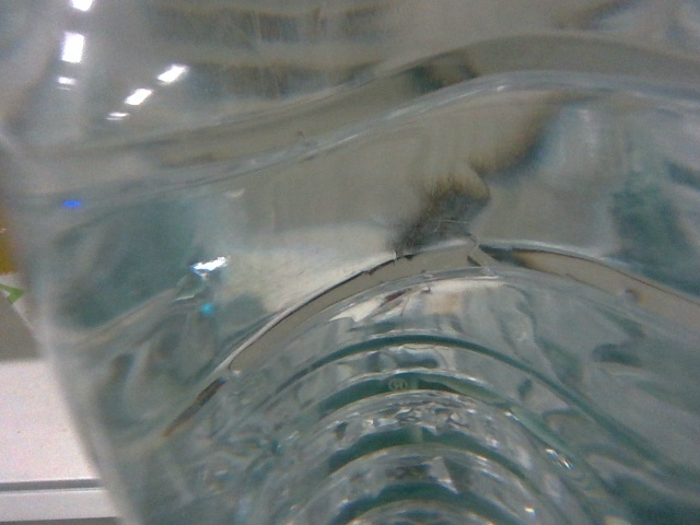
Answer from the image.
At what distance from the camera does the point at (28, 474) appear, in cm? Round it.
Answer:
36 cm
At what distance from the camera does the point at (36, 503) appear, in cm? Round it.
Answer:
35 cm
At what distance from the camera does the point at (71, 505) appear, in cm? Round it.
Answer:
35 cm
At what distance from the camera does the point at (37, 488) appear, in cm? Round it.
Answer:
35 cm
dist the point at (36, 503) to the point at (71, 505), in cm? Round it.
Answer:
3 cm
